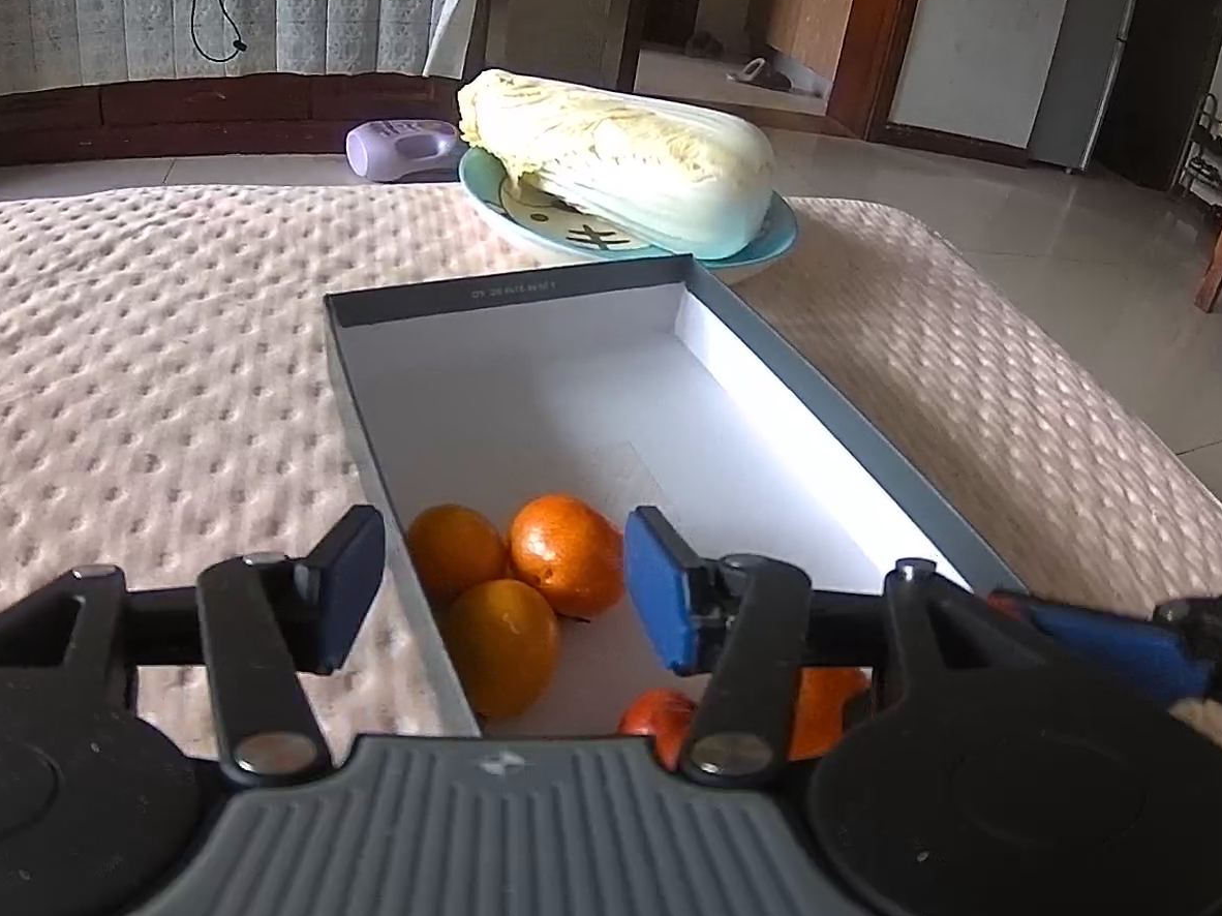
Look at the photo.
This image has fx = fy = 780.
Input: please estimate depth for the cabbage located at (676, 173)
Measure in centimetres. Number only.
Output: 39.9
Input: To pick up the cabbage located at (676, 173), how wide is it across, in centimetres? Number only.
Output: 7.2
